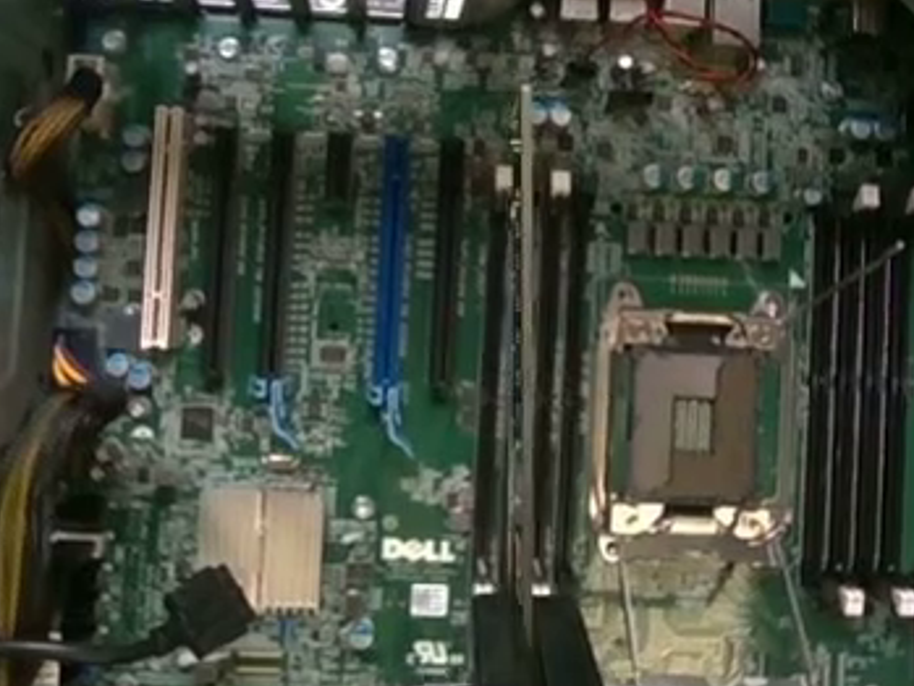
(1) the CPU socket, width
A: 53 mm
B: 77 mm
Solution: B
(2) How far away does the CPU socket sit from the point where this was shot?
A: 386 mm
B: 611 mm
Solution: A
